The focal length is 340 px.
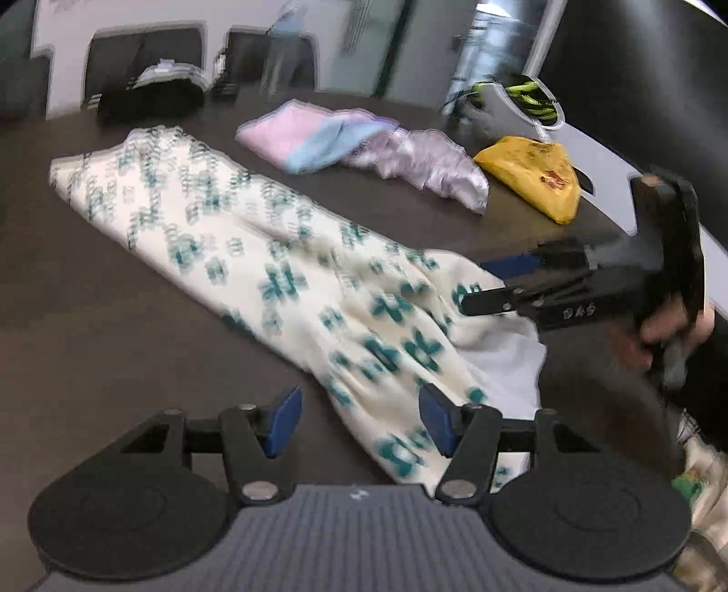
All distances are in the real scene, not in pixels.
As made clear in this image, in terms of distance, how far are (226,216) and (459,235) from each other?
0.844 ft

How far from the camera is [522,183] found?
568 mm

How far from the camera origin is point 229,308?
0.698 feet

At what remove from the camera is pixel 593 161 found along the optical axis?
167.5 centimetres

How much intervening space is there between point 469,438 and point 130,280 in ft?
0.80

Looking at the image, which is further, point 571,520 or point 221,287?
point 221,287

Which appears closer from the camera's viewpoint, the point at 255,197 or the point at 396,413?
the point at 396,413

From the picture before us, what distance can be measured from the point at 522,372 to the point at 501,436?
0.16 metres

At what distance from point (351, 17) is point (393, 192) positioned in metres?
3.05

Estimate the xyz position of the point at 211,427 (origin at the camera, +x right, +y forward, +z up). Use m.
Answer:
(-0.044, 0.089, -0.035)

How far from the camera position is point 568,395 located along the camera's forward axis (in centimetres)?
24.0

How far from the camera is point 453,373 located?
201 millimetres

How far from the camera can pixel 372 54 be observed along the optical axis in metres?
2.62

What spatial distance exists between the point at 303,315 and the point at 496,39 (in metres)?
3.03

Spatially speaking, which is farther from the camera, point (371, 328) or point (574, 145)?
point (574, 145)

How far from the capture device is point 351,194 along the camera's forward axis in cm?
38.8

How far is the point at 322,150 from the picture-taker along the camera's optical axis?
0.41m

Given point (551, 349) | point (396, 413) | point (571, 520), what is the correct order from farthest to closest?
point (551, 349), point (396, 413), point (571, 520)

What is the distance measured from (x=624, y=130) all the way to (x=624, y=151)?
144 millimetres

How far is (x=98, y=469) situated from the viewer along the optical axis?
0.174 feet

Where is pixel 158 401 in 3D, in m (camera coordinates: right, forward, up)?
(-0.111, 0.159, -0.051)

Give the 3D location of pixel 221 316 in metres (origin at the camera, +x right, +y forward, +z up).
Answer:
(-0.093, 0.213, -0.005)

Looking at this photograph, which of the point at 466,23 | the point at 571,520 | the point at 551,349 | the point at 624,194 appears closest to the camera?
the point at 571,520
